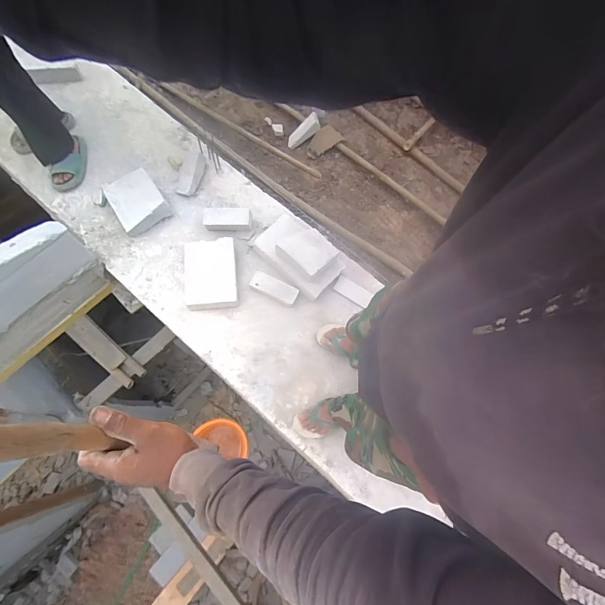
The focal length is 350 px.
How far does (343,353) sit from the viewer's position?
141.5 cm

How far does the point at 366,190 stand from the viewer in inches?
93.24

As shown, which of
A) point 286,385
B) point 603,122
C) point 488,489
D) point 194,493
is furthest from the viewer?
point 286,385

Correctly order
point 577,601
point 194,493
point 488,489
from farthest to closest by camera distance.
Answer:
point 194,493, point 488,489, point 577,601

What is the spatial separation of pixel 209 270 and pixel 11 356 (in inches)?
35.91

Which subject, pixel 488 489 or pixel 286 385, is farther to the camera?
pixel 286 385

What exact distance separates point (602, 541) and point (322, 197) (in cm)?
229.3

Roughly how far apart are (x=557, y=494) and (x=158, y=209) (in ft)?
5.370

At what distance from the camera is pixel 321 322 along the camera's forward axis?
148.0 cm

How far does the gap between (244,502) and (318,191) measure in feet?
7.128

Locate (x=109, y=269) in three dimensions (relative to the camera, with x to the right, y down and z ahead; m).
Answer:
(-0.823, -0.138, 1.476)

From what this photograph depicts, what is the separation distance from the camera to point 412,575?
259 millimetres

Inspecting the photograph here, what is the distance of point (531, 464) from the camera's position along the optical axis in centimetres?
19.7

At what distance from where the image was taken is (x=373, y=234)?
2259 millimetres

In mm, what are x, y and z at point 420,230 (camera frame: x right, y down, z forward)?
(809, -496, 2373)

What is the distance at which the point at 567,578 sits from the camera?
0.177 meters

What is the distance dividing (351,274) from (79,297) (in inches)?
47.99

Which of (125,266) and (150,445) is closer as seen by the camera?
(150,445)

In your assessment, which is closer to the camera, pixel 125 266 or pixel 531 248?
pixel 531 248

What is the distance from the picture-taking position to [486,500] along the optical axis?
24.3 centimetres

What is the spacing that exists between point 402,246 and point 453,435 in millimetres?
2113

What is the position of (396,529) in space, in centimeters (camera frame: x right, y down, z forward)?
(8.5, 20.7, 31.5)

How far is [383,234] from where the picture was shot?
227.0cm
